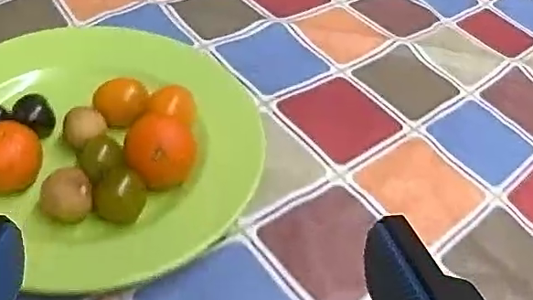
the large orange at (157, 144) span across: 40 millimetres
